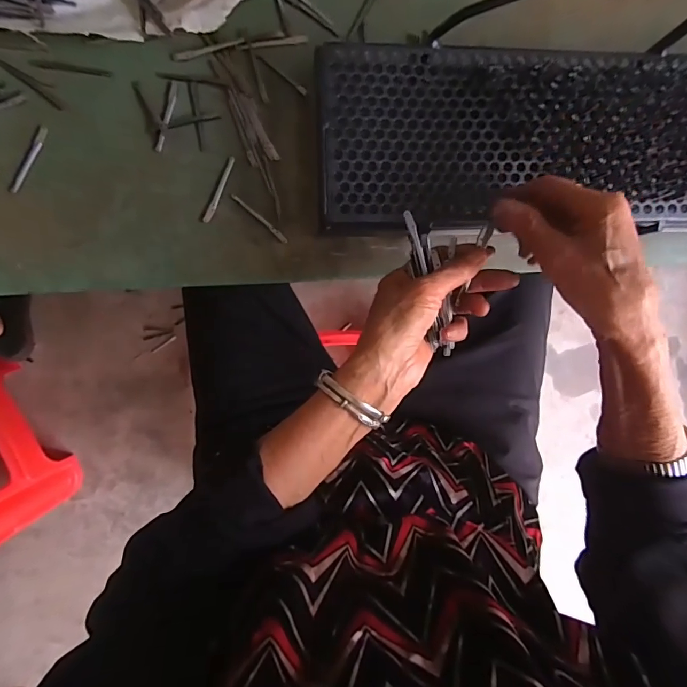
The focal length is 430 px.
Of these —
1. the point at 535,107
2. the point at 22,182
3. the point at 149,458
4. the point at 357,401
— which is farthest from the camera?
the point at 149,458

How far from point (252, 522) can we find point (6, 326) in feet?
2.978

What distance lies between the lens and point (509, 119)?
0.358m

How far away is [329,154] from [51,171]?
267 mm

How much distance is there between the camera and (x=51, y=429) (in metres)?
1.000

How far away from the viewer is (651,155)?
364mm

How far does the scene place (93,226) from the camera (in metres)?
0.406

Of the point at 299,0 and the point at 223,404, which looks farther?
the point at 223,404

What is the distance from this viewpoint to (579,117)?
357 mm

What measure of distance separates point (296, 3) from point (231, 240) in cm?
23.3

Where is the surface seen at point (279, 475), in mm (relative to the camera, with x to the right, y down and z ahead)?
(-46, 94, 301)

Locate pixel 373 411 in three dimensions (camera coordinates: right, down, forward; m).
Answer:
(0.021, 0.048, 0.302)

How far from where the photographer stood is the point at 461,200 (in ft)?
1.204

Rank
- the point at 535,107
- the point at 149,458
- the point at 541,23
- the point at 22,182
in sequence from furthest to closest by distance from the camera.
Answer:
the point at 149,458, the point at 541,23, the point at 22,182, the point at 535,107

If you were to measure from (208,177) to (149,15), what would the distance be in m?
0.143

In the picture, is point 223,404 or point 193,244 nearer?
point 193,244

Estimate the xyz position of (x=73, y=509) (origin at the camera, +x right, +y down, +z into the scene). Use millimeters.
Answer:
(-646, 399, 1019)

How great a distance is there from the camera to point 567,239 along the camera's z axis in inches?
11.21

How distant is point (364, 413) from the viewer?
30.1cm

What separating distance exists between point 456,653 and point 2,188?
512 millimetres

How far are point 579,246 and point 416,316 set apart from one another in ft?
0.376

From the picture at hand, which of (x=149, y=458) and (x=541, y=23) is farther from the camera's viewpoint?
(x=149, y=458)

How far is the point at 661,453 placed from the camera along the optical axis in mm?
309
